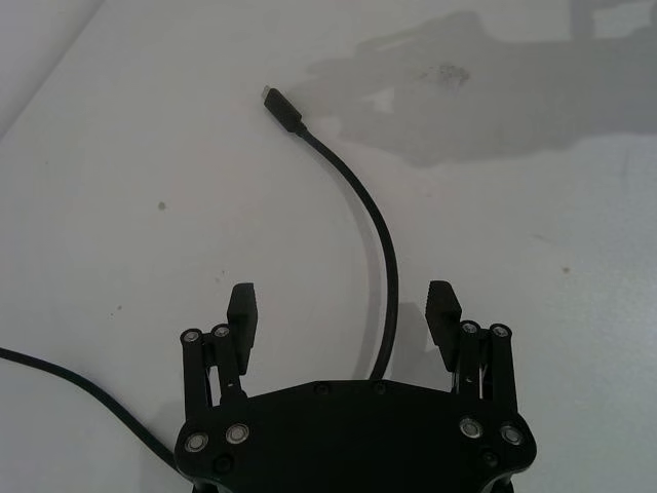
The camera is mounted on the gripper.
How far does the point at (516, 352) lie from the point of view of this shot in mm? Roughly 180 mm.
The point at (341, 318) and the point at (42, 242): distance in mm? About 215 mm, straight-line.
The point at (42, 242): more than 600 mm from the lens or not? No.
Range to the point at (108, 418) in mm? Close to 212 mm.
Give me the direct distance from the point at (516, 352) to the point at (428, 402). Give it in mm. Approximately 91 mm.
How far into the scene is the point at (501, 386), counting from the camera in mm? 126 mm or so.
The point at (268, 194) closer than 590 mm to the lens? Yes.
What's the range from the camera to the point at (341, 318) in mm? 206 mm or so.
